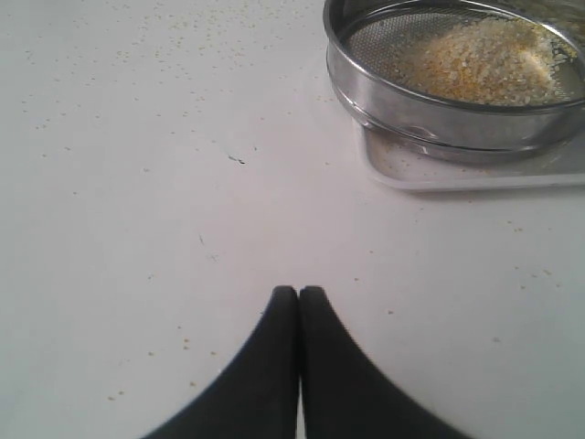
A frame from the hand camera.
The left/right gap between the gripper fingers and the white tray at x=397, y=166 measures 7.1cm to the right.
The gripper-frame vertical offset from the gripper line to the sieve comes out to 6.8cm up.
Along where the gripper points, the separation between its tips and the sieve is 30.8cm.
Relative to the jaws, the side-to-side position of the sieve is 6.7cm to the right.
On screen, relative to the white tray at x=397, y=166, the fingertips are lower.
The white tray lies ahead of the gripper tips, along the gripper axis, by 19.4cm.
